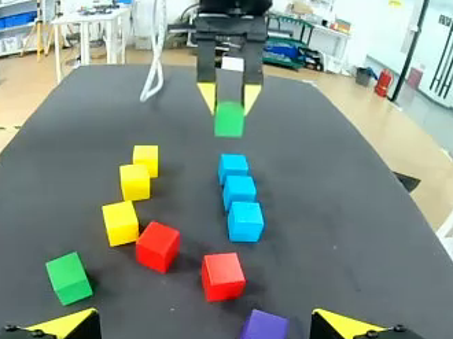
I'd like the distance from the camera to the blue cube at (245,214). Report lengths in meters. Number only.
0.292
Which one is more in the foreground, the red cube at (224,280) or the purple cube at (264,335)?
purple cube
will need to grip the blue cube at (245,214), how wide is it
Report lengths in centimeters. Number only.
3.4
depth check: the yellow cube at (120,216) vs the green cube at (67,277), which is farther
yellow cube
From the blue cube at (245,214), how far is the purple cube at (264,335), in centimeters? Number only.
12.8
